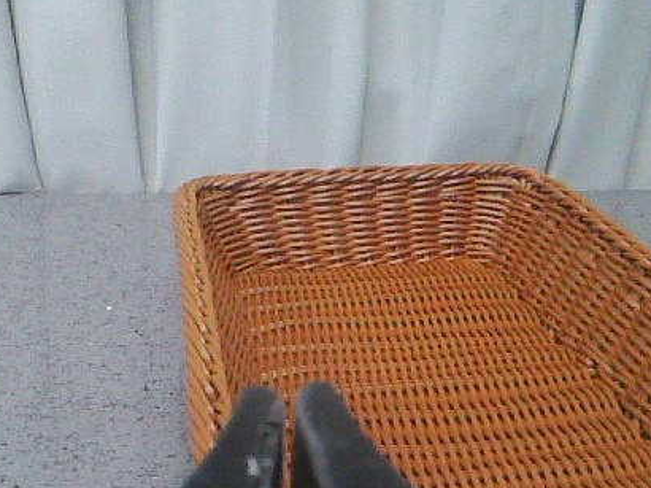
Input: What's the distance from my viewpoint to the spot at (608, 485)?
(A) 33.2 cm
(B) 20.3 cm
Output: A
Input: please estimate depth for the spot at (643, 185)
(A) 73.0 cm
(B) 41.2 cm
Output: A
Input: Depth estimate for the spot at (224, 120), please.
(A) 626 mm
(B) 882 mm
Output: A
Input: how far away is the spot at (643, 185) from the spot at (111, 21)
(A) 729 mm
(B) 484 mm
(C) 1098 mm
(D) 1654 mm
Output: B
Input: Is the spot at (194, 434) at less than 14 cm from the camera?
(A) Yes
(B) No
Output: B
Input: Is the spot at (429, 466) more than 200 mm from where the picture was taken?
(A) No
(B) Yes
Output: B
